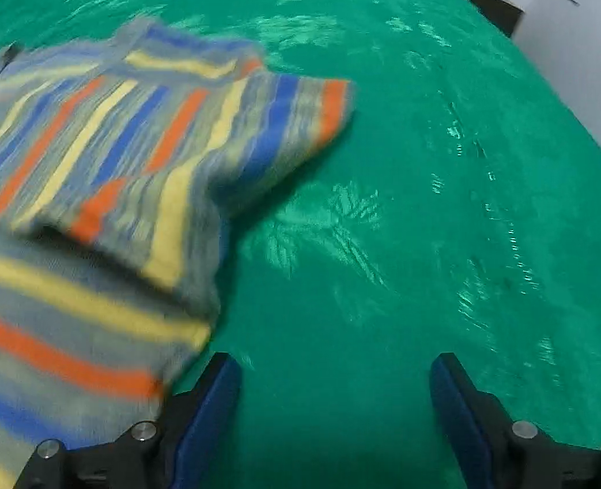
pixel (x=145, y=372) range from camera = 0.104 metres.
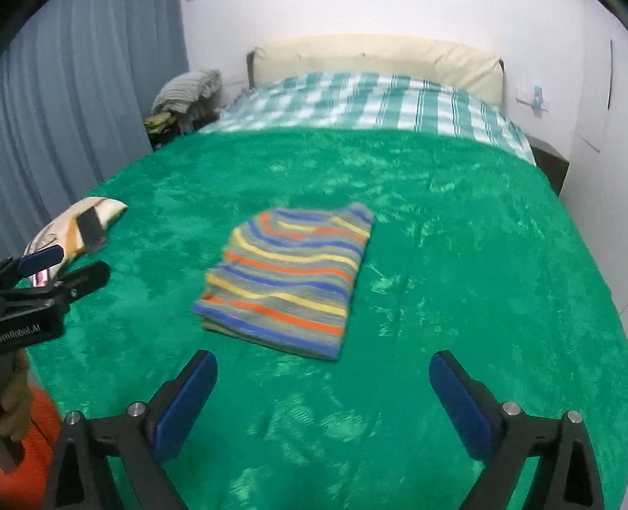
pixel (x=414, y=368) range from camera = 0.249 metres.
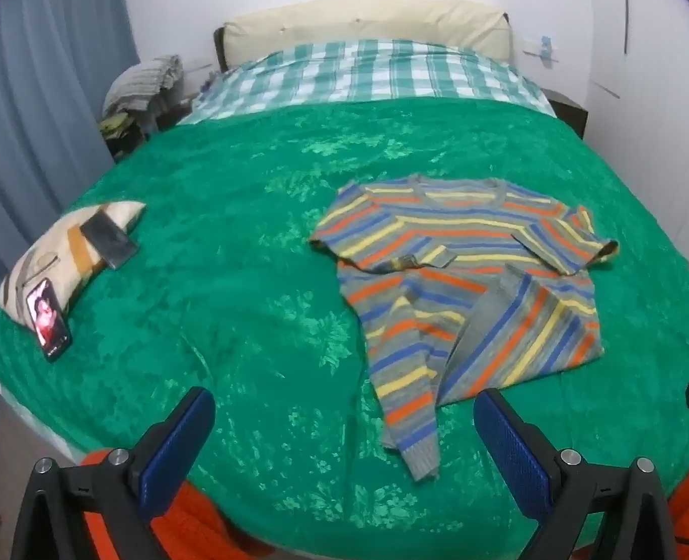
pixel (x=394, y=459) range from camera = 0.252 metres.
